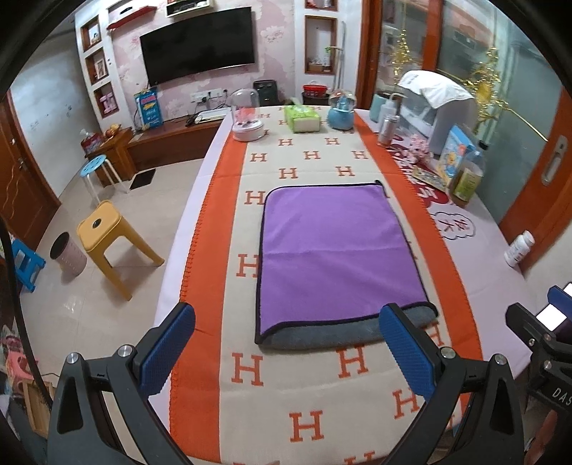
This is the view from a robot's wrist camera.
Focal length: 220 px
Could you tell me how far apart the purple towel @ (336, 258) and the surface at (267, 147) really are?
42.3 centimeters
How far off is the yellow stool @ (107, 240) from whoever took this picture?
86.6 centimeters
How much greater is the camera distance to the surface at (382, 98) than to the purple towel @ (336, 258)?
30.1 centimeters
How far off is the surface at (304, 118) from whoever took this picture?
63.7 centimeters
